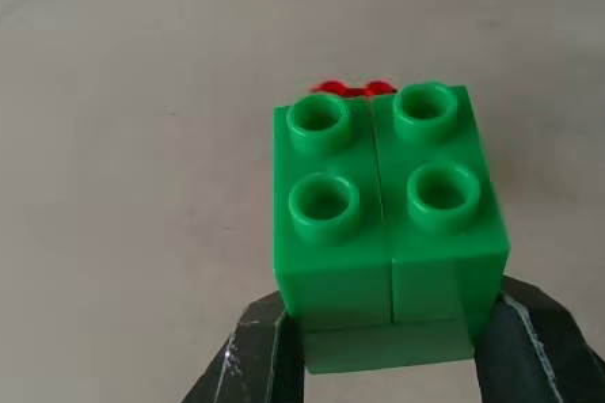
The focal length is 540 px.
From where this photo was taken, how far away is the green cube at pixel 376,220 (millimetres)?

80 mm.

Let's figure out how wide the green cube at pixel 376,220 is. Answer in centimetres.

3.4 cm.

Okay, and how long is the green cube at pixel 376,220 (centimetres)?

5.1 cm.

